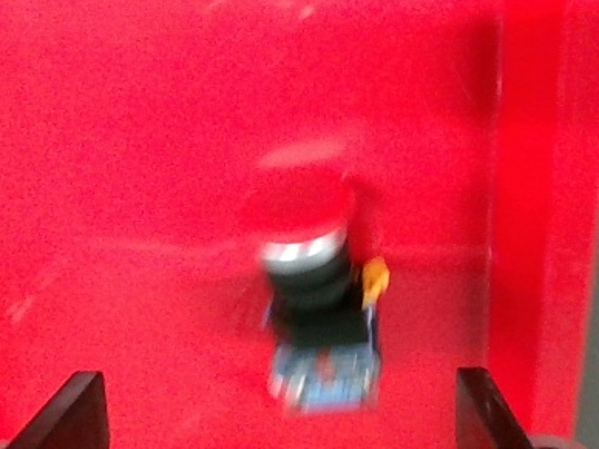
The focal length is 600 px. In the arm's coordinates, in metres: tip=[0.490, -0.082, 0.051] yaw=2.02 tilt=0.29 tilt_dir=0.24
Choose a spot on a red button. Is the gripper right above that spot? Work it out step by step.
Red button: pixel (309, 270)
Where the gripper would land: (294, 343)
Gap right in the picture ≈ 0.006 m
Gap up in the picture ≈ 0.026 m
Picture right, in the arm's axes = (cos(yaw), sin(yaw)) = (cos(2.02), sin(2.02)) = (-0.434, 0.901)
Picture up, in the arm's axes = (-sin(yaw), cos(yaw)) = (-0.901, -0.434)
Move = gap right × picture right + gap up × picture up = 0.006 × (-0.434, 0.901) + 0.026 × (-0.901, -0.434) = (-0.026, -0.006) m
Goal = tip + move = (0.490, -0.082) + (-0.026, -0.006) = (0.464, -0.088) m
Distance to move = √((-0.026)² + (-0.006)²) = 0.027 m
Lined up (within 0.02 m)? 0.027 ≥ 0.02, so no
